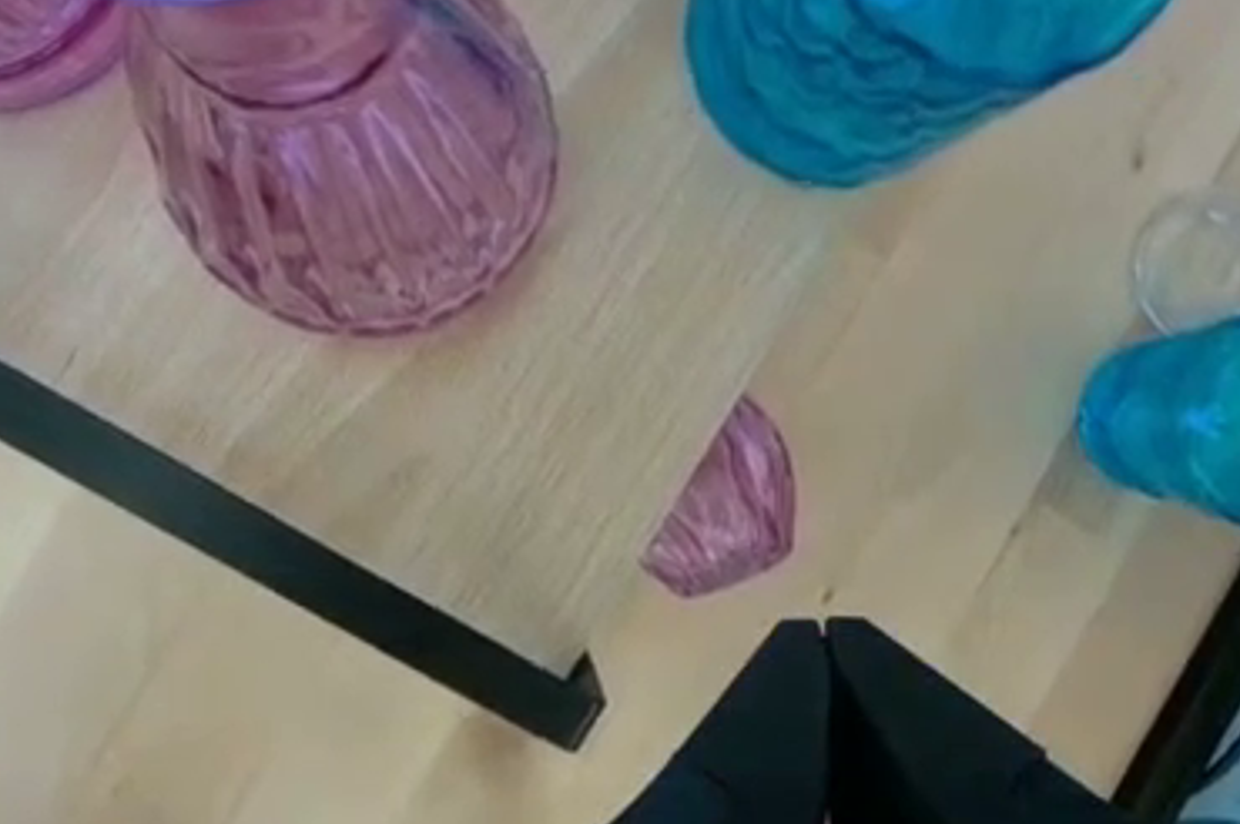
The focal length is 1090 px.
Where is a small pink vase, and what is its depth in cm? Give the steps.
Location: (722, 507)
Edge pixels: (691, 594), (785, 440)
Size in the image = √((785 - 691)² + (594 - 440)²) = 180 px
Real size ≈ 5.7 cm
Distance = focal length · real size / size in the image = 1090 · 5.7 / 180 = 34.5 cm
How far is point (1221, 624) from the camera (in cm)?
42.8
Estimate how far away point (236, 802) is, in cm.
35.5
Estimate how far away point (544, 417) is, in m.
0.223
